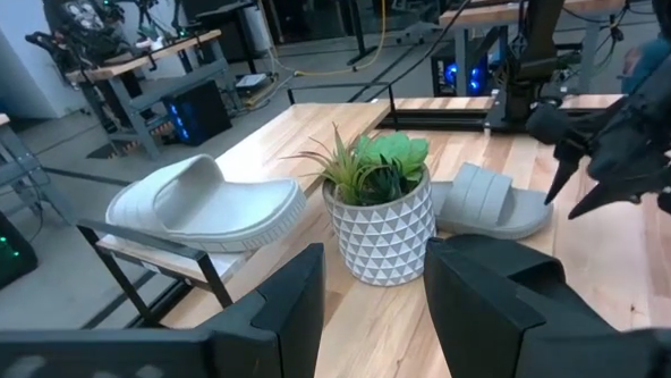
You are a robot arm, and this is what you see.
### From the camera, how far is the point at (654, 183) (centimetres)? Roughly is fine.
34 centimetres.

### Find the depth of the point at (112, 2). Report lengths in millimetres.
3370 millimetres.

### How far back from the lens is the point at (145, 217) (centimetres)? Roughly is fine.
35 centimetres.

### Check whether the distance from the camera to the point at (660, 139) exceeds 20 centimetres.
Yes.

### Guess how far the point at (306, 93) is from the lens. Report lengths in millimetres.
4032 millimetres.

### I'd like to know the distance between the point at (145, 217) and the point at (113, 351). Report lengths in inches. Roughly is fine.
14 inches.

